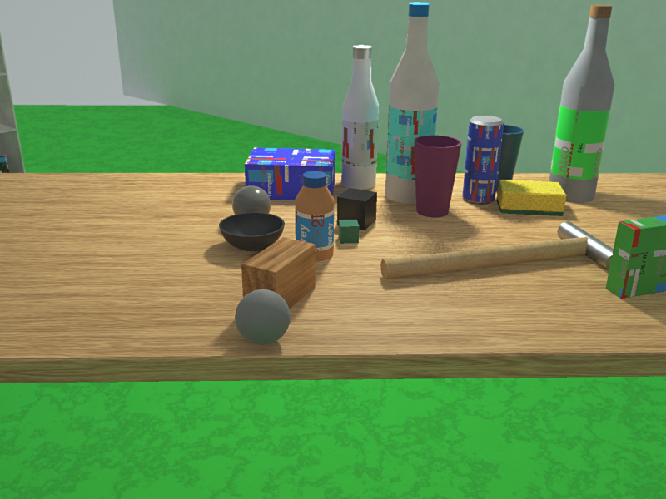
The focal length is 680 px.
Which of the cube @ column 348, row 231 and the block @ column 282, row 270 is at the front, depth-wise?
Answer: the block
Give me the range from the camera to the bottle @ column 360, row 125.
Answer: 111.2 cm
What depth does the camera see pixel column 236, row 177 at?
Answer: 120.9 cm
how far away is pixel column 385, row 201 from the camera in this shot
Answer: 110.3 cm
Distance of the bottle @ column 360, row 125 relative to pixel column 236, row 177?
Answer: 24.9 cm
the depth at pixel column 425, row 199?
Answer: 103.1 cm
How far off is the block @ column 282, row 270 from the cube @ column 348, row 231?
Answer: 21.9 cm
